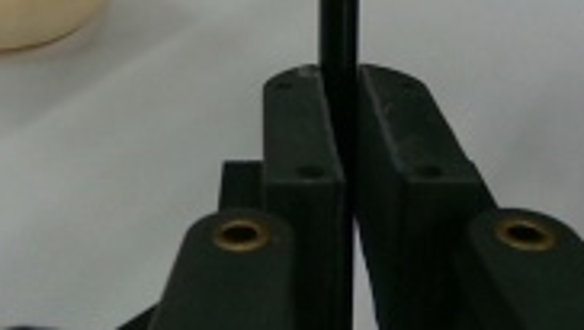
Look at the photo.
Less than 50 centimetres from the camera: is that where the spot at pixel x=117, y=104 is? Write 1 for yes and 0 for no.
1
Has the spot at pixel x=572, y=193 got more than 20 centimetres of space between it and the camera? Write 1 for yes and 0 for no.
1
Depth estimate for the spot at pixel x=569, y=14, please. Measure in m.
0.401 metres.
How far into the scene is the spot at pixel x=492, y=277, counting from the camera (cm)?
6.3 centimetres.
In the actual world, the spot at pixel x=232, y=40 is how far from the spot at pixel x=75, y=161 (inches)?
3.9 inches.
